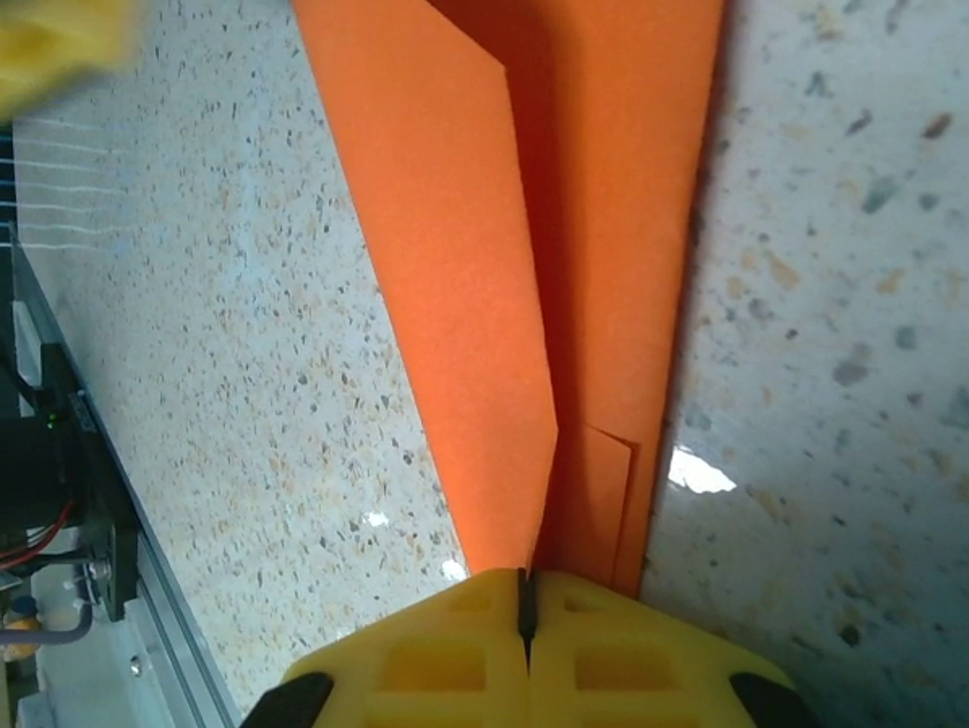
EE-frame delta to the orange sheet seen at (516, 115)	left by 0cm; up by 7cm; forward by 2cm
